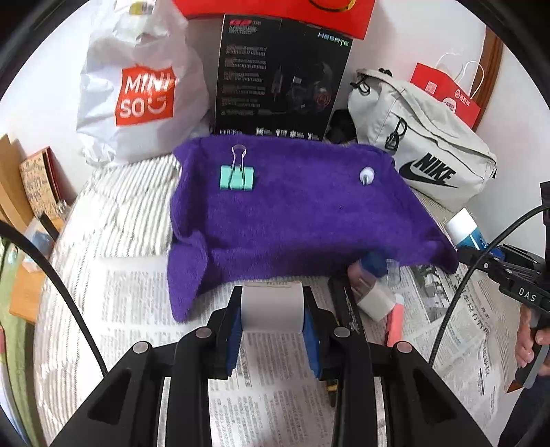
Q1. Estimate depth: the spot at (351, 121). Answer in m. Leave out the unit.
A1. 0.396

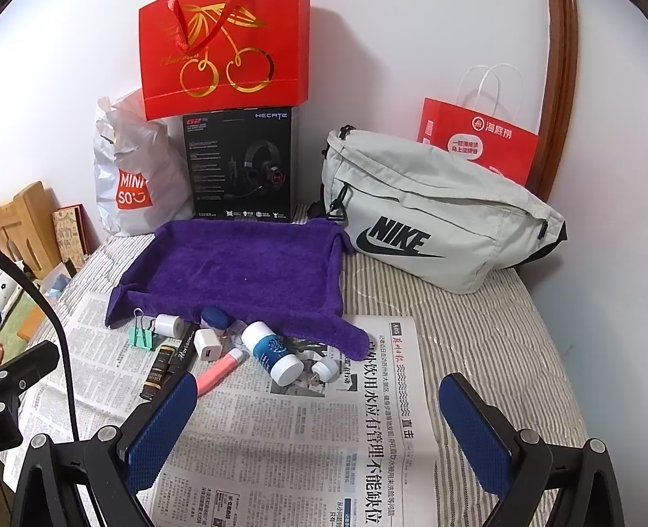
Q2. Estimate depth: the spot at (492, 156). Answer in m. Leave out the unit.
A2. 0.443

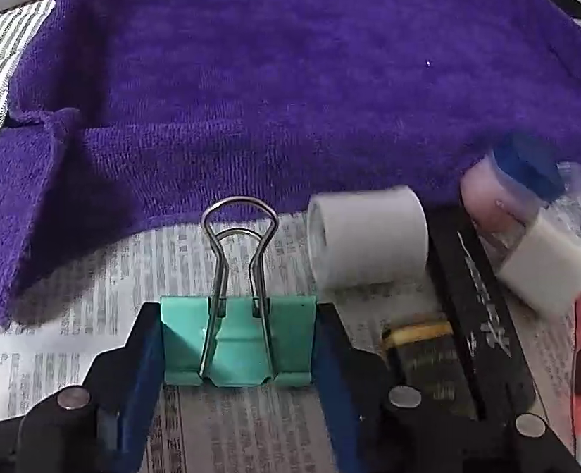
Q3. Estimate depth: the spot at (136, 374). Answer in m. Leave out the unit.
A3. 0.082

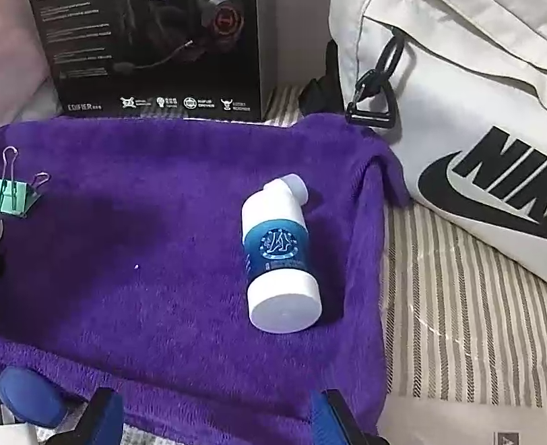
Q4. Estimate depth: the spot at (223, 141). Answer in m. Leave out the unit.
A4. 0.298

